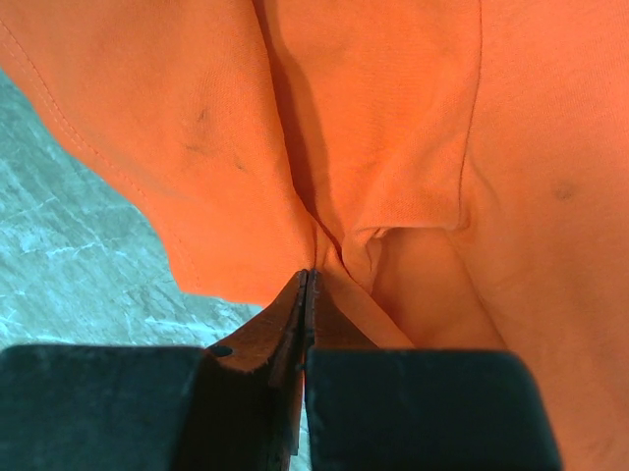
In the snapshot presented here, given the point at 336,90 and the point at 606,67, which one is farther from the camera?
the point at 336,90

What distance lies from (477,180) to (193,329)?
17.1 cm

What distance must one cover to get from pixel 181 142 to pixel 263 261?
0.06 m

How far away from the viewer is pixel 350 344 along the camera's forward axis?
81mm

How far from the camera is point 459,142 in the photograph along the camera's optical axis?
126 mm

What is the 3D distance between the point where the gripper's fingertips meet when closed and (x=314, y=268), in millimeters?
6

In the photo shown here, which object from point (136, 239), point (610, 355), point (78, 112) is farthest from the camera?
point (136, 239)

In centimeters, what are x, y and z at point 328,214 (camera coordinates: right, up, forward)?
(0.3, 0.8, 15.5)

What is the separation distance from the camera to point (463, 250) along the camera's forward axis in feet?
0.47

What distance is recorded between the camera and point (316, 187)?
0.15m

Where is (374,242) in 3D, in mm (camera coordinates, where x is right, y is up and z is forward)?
(20, -3, 146)

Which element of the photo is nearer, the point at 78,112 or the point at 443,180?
the point at 443,180

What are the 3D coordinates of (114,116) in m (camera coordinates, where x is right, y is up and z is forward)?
(-0.085, 0.048, 0.157)

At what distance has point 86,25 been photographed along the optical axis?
0.15 m

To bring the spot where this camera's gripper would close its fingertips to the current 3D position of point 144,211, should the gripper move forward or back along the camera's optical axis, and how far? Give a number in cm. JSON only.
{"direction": "forward", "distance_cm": 3.4}

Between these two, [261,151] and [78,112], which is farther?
[78,112]

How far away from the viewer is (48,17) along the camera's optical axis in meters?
0.16

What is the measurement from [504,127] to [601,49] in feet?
0.10

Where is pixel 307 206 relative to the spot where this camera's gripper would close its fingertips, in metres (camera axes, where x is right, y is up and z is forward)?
(-0.001, 0.029, 0.008)

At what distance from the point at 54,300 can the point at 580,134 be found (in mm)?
304

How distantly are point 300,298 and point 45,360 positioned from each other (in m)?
0.08

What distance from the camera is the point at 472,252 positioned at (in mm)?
141

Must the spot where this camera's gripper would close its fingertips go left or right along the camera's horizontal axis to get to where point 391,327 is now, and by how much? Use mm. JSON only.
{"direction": "right", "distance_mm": 34}

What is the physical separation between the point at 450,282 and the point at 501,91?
7.3 centimetres

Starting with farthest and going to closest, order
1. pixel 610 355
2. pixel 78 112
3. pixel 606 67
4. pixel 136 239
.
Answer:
pixel 136 239 > pixel 78 112 > pixel 610 355 > pixel 606 67

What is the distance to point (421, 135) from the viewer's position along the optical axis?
0.13m

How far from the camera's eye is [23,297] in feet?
0.88
